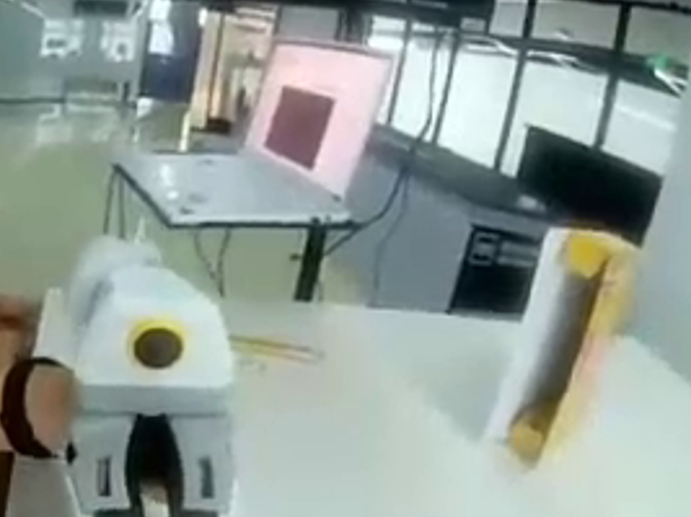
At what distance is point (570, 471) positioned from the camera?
1.837 ft

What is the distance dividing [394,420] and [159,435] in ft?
1.170

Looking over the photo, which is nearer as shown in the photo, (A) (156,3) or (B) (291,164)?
(B) (291,164)

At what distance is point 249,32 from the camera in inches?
172.22

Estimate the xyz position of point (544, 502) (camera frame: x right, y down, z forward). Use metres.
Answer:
(0.217, 0.233, 0.494)

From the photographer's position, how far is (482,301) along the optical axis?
2.458m

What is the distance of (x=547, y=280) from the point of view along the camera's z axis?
1.747 ft

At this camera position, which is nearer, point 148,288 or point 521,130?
point 148,288

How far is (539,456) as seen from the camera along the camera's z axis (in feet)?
1.792

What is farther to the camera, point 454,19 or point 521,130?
point 521,130

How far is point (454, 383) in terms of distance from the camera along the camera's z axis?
0.675 metres

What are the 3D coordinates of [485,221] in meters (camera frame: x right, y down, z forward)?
(0.606, -0.174, 2.305)

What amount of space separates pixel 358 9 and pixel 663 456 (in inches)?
29.43

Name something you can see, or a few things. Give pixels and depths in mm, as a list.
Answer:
- yellow-and-white carton (557, 339): 538 mm

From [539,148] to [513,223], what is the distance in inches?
63.65

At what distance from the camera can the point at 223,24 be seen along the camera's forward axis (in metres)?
4.317

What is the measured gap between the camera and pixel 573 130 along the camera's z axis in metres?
3.614

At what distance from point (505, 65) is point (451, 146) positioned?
88.8cm
